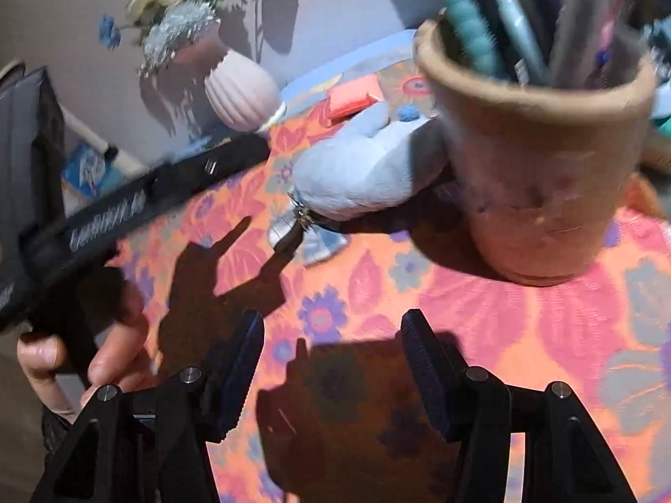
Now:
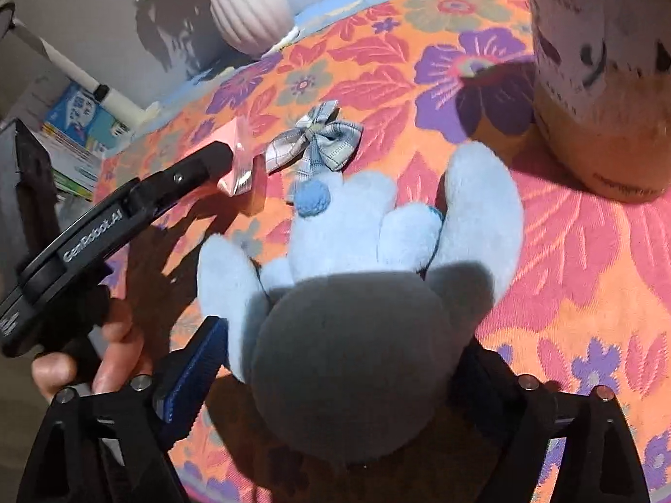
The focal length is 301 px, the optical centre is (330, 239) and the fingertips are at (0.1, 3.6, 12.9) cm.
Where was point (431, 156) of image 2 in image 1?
[377, 253]
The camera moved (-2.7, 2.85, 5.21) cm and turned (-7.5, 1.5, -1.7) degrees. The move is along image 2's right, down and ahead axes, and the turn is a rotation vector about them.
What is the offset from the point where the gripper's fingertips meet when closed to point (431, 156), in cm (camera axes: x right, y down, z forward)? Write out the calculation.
Same point in image 1: (377, 253)
Lens distortion: too large to triangulate
Estimated depth ≈ 15.1 cm
Right of the camera ≈ 5.4 cm
Down from the camera ≈ -4.5 cm
Offset = (right, down, depth) - fingertips = (5.4, -4.5, 15.1) - (0.1, 3.6, 12.9) = (5.3, -8.1, 2.2) cm
Is that point where the fingertips would close? no
